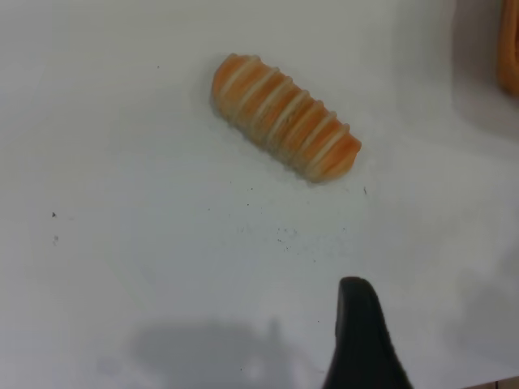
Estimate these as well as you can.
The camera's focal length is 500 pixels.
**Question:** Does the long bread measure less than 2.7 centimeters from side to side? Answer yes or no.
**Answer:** no

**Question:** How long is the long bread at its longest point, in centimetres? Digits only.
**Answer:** 14.4

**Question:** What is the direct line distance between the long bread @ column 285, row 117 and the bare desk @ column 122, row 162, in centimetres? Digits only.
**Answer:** 14.8

